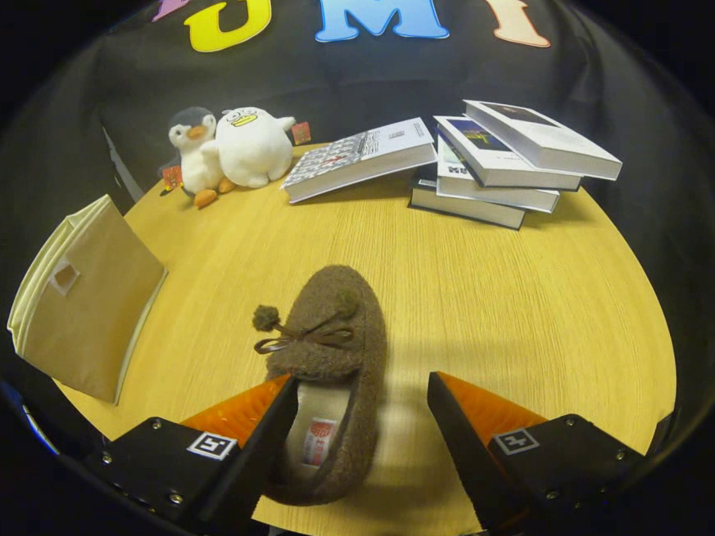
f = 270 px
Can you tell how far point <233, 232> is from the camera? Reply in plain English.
Measured from the camera, point <233, 232> is 403 millimeters away.
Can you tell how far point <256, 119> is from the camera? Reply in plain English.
Measured from the camera, point <256, 119> is 420 millimeters away.
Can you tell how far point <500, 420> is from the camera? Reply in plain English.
Measured from the camera, point <500, 420> is 83 millimeters away.
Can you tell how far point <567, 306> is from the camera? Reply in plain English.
Measured from the camera, point <567, 306> is 232 millimeters away.
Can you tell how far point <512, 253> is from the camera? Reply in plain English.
Measured from the camera, point <512, 253> is 295 millimeters away.
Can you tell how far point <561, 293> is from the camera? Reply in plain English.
Measured from the camera, point <561, 293> is 244 millimeters away.
